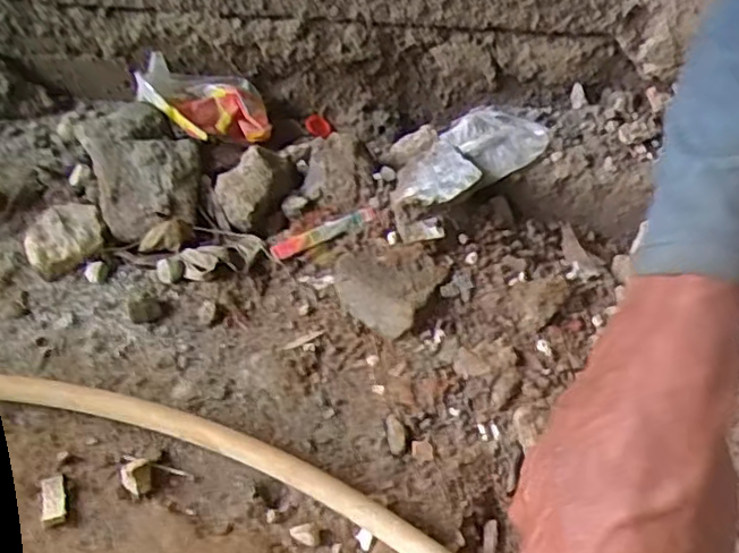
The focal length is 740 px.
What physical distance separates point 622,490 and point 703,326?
67 mm

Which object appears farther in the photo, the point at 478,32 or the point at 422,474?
the point at 478,32

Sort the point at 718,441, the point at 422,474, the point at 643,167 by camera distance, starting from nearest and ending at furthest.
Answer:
the point at 718,441 < the point at 422,474 < the point at 643,167

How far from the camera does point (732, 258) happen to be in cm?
27.9

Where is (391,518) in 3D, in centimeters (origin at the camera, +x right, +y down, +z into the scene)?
(1.5, 15.9, 48.7)

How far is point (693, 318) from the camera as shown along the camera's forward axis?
276mm

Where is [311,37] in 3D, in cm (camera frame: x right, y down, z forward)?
(-5.8, -23.8, 73.8)

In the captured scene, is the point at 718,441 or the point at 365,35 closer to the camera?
the point at 718,441

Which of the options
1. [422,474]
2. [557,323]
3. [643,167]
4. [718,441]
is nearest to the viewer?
[718,441]

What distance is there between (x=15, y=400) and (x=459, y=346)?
0.339 meters

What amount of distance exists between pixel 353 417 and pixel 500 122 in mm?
331

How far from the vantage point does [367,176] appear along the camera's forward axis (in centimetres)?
69.1

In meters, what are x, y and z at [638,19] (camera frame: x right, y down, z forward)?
(0.245, -0.234, 0.675)

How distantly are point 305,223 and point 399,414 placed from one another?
0.209 m

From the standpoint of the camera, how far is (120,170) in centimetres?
68.5

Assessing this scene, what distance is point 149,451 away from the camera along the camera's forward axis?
544 millimetres

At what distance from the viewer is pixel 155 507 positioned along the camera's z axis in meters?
0.516

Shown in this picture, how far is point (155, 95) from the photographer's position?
0.744 meters

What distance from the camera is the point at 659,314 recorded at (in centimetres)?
28.7

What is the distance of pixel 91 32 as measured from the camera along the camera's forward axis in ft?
2.577

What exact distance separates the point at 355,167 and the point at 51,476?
364mm

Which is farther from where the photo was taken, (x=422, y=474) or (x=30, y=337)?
(x=30, y=337)

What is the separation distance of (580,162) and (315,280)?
0.274 metres
